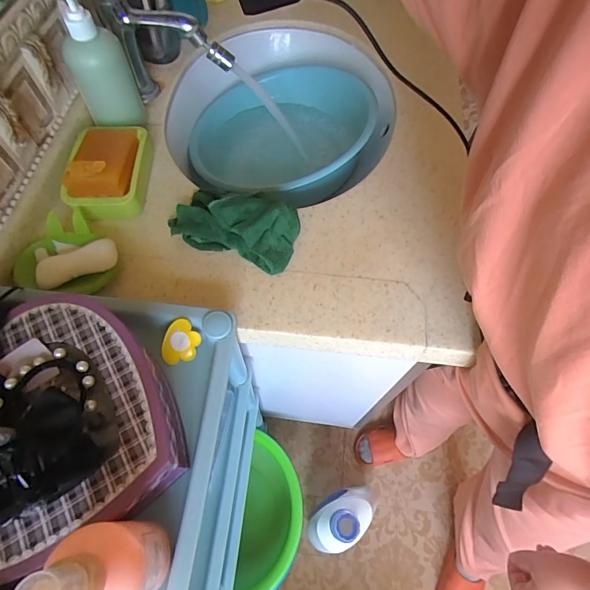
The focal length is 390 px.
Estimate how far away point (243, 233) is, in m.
0.453
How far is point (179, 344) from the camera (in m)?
0.384
